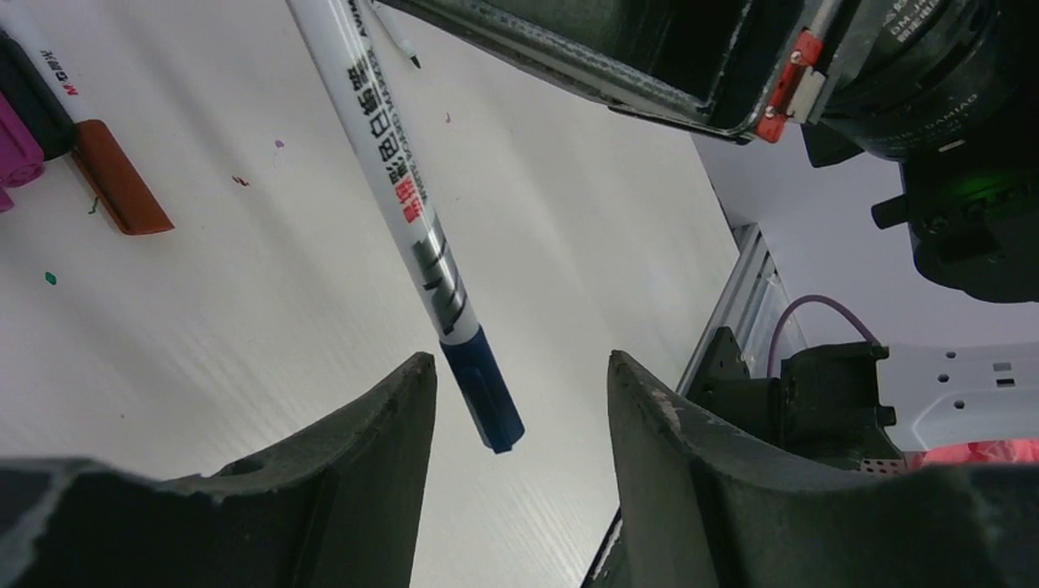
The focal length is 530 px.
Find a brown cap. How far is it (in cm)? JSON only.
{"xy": [119, 192], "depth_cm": 18.2}
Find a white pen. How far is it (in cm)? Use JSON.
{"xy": [398, 184], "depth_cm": 9.8}
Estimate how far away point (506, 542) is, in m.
0.288
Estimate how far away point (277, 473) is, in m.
0.069
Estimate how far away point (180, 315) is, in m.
0.196
